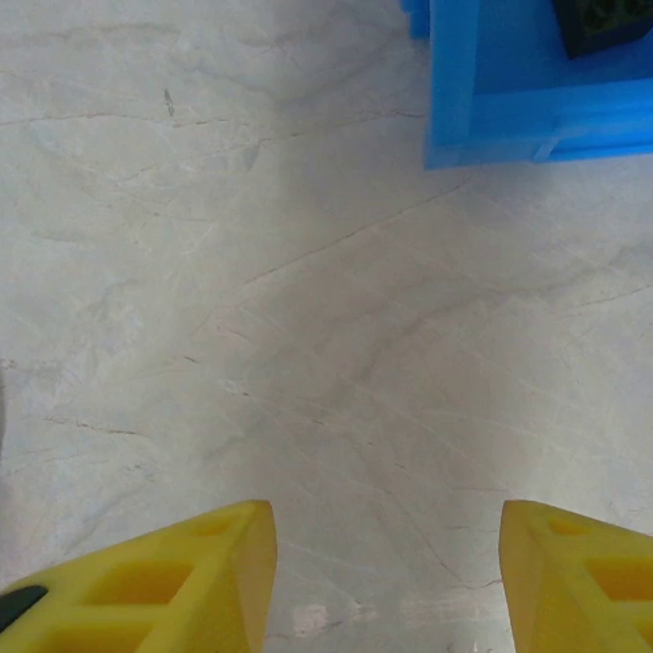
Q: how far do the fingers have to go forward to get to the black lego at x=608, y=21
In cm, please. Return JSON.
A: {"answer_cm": 16.1}
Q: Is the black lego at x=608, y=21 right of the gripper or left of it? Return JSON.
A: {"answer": "right"}
